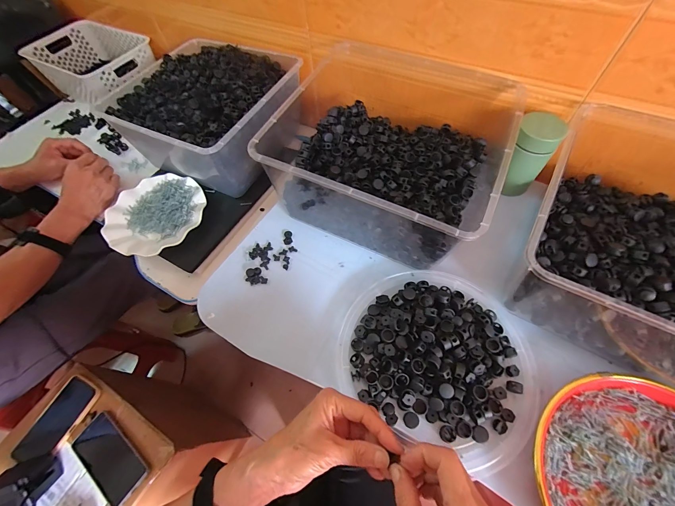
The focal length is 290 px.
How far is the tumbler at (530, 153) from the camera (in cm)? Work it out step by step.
Opposite edges: (541, 111), (518, 195)
Actual span ~ 13.7 cm
Span in pixels = sqrt((541 - 518)**2 + (195 - 111)**2) = 87 px
Distance from the camera = focal length * actual span / span in pixels = 290 * 13.7 / 87 = 45.7 cm
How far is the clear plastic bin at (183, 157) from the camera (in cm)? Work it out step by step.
Opposite edges: (96, 104), (259, 174)
Actual span ~ 36.4 cm
Span in pixels = sqrt((259 - 96)**2 + (174 - 104)**2) = 177 px
Distance from the camera = focal length * actual span / span in pixels = 290 * 36.4 / 177 = 59.6 cm
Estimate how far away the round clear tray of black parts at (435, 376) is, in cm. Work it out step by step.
Opposite edges: (352, 305), (534, 426)
Actual span ~ 27.3 cm
Span in pixels = sqrt((534 - 352)**2 + (426 - 305)**2) = 219 px
Distance from the camera = focal length * actual span / span in pixels = 290 * 27.3 / 219 = 36.2 cm
